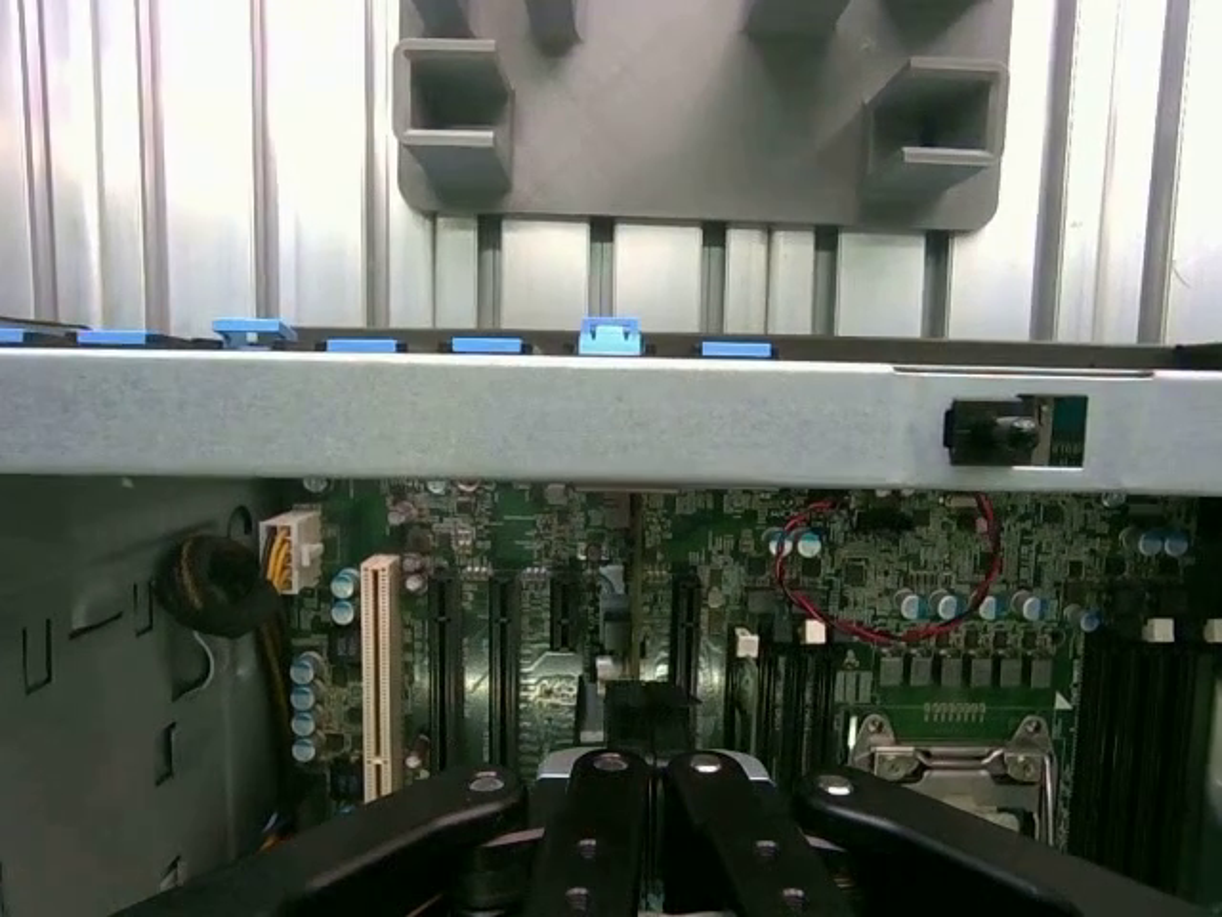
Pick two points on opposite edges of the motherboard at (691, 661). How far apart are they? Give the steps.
True size: about 27.3 cm
Endpoints: (295, 652), (1084, 670)
Apparent size = sqrt((1084 - 295)^2 + (670 - 652)^2) = 789 px
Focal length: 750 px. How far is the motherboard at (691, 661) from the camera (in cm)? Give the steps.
Depth = focal length * true size / apparent size = 750 * 27.3 / 789 = 26.0 cm
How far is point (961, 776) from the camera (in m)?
0.26
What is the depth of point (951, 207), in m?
0.26
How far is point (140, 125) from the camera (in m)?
0.26
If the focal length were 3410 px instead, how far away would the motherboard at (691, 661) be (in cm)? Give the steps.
Depth = focal length * true size / apparent size = 3410 * 27.3 / 789 = 118.0 cm
